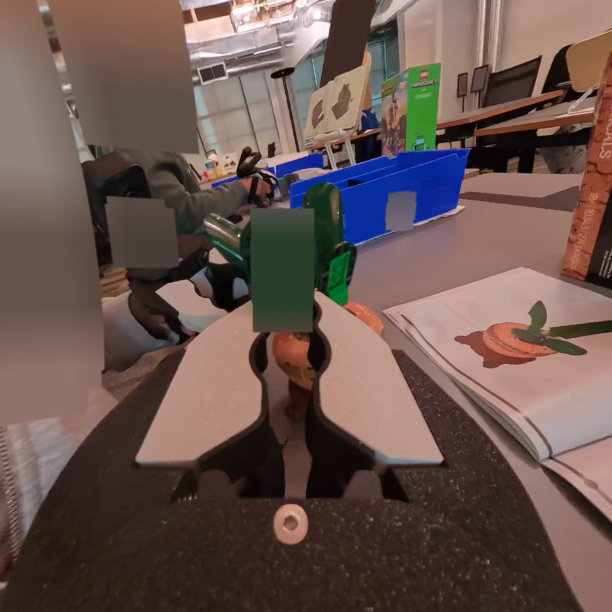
> Could you tell me how far apart the open instruction booklet at pixel (510,369) and the pot at pixel (297,354) really are?
A. 29 cm B. 17 cm
B. 17 cm
> Depth-wise, which is further back, the open instruction booklet at pixel (510,369) or the spot at pixel (533,296)?
A. the open instruction booklet at pixel (510,369) B. the spot at pixel (533,296)
B. the spot at pixel (533,296)
> Can you measure the spot at pixel (376,469) to the spot at pixel (604,54)?
A. 60 cm B. 226 cm C. 31 cm D. 117 cm
B. 226 cm
> Which is nearest the camera out of the pot at pixel (297,354) and the spot at pixel (604,54)?
A. the spot at pixel (604,54) B. the pot at pixel (297,354)
B. the pot at pixel (297,354)
> closer to camera: the spot at pixel (376,469) or the spot at pixel (492,155)?
A. the spot at pixel (492,155) B. the spot at pixel (376,469)
B. the spot at pixel (376,469)
> I want to know how far the spot at pixel (604,267) is from the spot at pixel (16,525).
A. 24 cm B. 193 cm C. 49 cm D. 97 cm
C. 49 cm
> what depth is the spot at pixel (16,525) at
A. 14 cm B. 3 cm C. 29 cm D. 7 cm
A. 14 cm
> Quick one: depth of the spot at pixel (604,267)?
A. 21 cm B. 42 cm C. 29 cm
C. 29 cm
